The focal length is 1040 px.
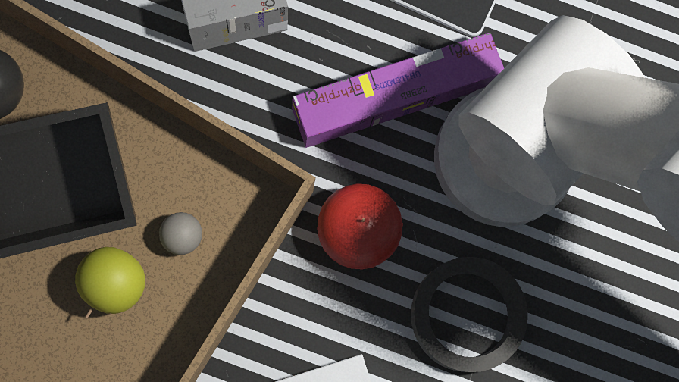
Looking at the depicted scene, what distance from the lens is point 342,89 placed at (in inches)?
36.79

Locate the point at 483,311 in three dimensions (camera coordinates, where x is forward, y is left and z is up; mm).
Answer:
(954, -132, -111)

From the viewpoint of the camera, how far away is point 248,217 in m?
0.95

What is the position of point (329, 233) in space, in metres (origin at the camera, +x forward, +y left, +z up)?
(0.899, 0.009, -0.037)

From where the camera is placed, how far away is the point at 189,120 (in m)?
0.94

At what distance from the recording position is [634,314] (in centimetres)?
96.1

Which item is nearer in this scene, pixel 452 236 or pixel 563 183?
pixel 563 183

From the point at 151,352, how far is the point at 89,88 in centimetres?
25.0

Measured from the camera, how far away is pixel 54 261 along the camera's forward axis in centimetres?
93.6

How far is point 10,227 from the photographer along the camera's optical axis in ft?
2.92

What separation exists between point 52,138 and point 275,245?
0.693ft

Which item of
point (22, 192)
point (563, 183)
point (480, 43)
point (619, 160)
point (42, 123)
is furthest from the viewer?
point (480, 43)

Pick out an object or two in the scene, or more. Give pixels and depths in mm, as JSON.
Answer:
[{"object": "ball", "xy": [180, 233], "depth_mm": 909}, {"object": "box", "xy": [233, 20], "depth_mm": 922}]

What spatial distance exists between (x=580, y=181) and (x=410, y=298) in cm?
19.6

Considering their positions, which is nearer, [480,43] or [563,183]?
[563,183]

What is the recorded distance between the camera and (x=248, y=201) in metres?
0.95

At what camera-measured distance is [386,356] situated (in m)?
0.94

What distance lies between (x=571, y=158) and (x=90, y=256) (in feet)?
1.36
